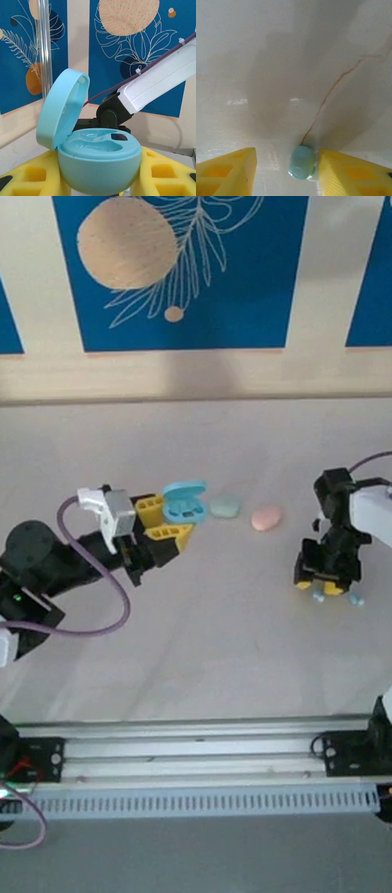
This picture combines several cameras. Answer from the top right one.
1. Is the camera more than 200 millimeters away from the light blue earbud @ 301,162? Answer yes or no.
No.
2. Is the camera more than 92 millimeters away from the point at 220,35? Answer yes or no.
No.
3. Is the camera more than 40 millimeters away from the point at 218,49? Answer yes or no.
Yes.
